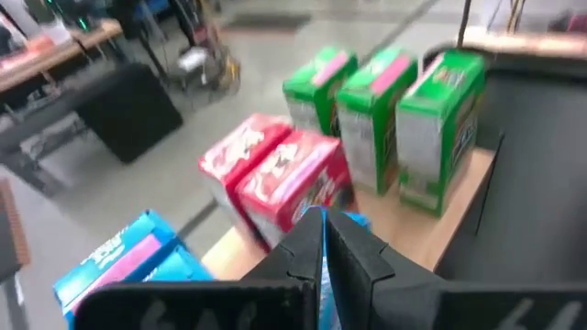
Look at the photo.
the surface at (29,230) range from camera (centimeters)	203.2
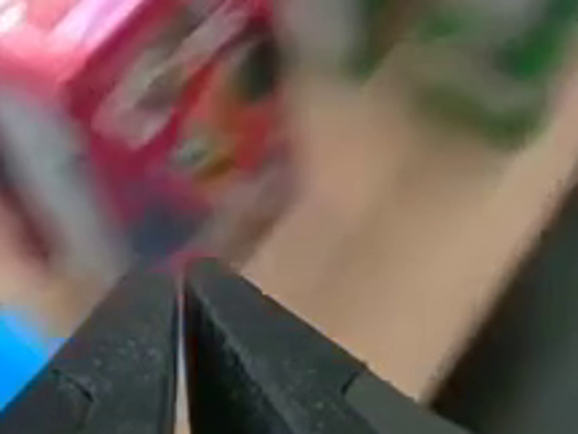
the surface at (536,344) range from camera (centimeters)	42.3
